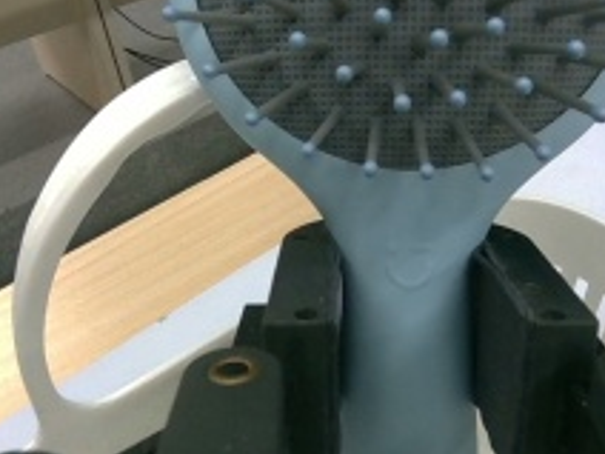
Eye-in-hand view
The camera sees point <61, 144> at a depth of one hundred seventy-five centimetres.
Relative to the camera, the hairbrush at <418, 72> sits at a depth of eight centimetres.
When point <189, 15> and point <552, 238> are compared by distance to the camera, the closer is point <189, 15>.
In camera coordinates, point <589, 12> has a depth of eight centimetres.
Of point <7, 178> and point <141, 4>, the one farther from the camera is point <141, 4>.
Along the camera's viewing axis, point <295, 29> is eight centimetres out.
